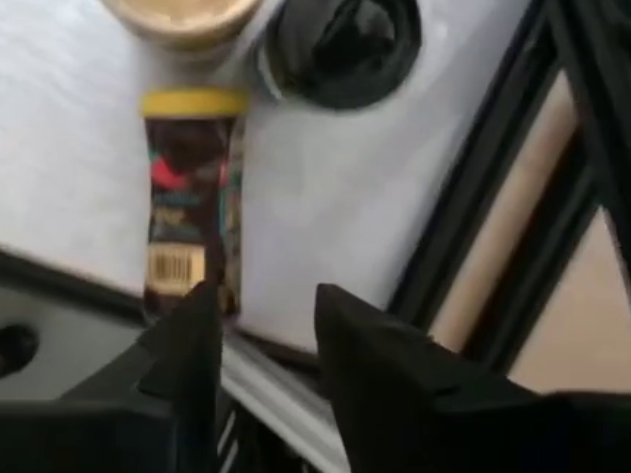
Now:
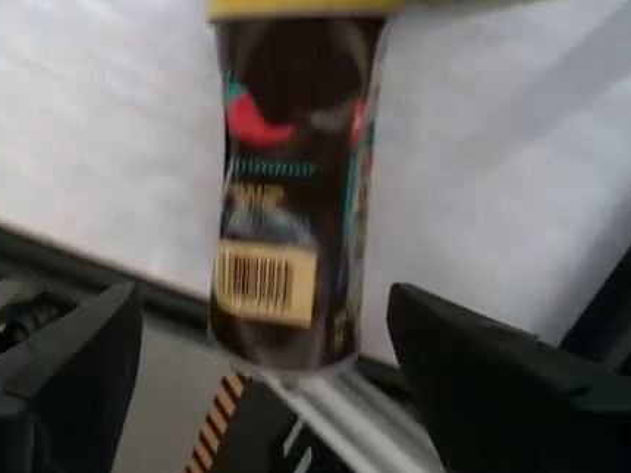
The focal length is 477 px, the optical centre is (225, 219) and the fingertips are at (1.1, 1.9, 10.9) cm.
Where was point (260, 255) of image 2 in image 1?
[171, 251]
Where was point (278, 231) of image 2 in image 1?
[182, 236]
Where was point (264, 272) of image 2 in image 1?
[175, 262]
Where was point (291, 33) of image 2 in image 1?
[183, 126]
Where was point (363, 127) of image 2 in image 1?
[228, 176]
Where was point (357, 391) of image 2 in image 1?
[262, 365]
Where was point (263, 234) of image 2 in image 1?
[173, 238]
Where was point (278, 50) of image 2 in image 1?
[176, 135]
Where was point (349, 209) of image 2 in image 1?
[223, 223]
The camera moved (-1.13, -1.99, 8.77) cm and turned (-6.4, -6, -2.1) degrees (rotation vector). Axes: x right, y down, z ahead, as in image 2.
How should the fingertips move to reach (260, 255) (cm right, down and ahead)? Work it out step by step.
Match in image 1: (171, 251)
Lens distortion: small
Without the rotation = (171, 251) rotated by (6.4, 6, 2.1) degrees = (221, 197)
Disparity in y = 197 - 255 = -58 px
Pixels from centre = 197 - 219 = -22 px
Depth = (focal length * move down - pixels from centre * move ahead) / disparity = (477 * (-1.99) - (-22) * 8.77) / (-58) = (-949.23 - (-192.94)) / (-58) = -756.29 / (-58) = 13.0 cm
Right of the camera = (x - centre x) * depth / focal length = (260 - 225) * 13.0 / 477 = 1.0 cm
Down from the camera = (y - centre y) * depth / focal length = (255 - 219) * 13.0 / 477 = 1.0 cm
Offset = (right, down, depth) - fingertips = (1.0, 1.0, 13.0) - (1.1, 1.9, 10.9) = (-0.1, -0.9, 2.1) cm
If I closed now, would that point be between the fingertips? no
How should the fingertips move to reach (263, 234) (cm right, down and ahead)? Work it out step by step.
Match in image 1: (173, 238)
Lens distortion: small
Without the rotation = (173, 238) rotated by (6.4, 6, 2.1) degrees = (223, 184)
Disparity in y = 184 - 234 = -50 px
Pixels from centre = 184 - 219 = -35 px
Depth = (focal length * move down - pixels from centre * move ahead) / disparity = (477 * (-1.99) - (-35) * 8.77) / (-50) = (-949.23 - (-306.95)) / (-50) = -642.28 / (-50) = 12.8 cm
Right of the camera = (x - centre x) * depth / focal length = (263 - 225) * 12.8 / 477 = 1.0 cm
Down from the camera = (y - centre y) * depth / focal length = (234 - 219) * 12.8 / 477 = 0.4 cm
Offset = (right, down, depth) - fingertips = (1.0, 0.4, 12.8) - (1.1, 1.9, 10.9) = (-0.1, -1.5, 1.9) cm
If I closed now, would that point be between the fingertips? no
